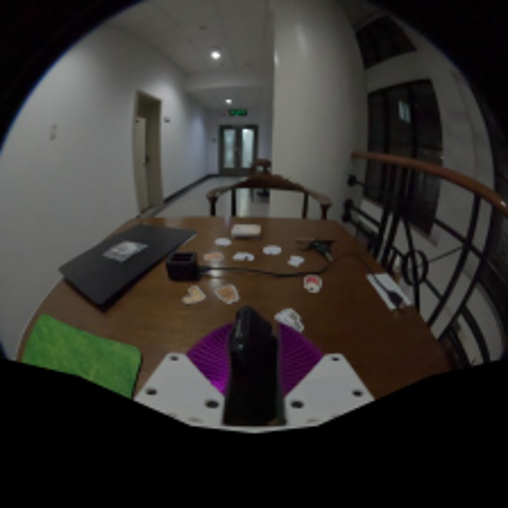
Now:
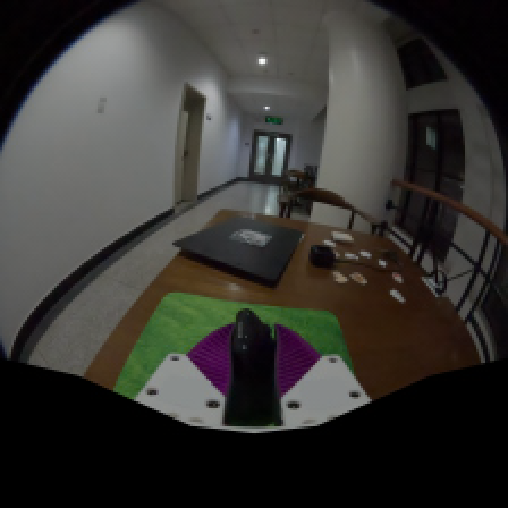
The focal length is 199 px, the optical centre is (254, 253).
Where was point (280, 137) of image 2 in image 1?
[246, 128]
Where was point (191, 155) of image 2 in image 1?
[152, 160]
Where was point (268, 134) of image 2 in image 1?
[234, 127]
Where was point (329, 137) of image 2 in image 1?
[278, 118]
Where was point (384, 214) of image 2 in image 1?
[347, 192]
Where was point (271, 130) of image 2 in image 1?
[236, 122]
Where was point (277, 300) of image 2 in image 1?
[97, 328]
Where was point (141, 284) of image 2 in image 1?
hidden
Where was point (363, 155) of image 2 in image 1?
[314, 130]
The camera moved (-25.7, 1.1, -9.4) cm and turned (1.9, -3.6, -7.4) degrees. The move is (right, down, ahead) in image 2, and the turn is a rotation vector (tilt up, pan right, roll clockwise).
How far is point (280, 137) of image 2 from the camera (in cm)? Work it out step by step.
Match in image 1: (246, 128)
Lens distortion: too large to triangulate
Depth ≈ 592.0 cm
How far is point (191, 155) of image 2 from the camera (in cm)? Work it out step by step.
Match in image 1: (152, 160)
Lens distortion: too large to triangulate
Depth ≈ 315.6 cm
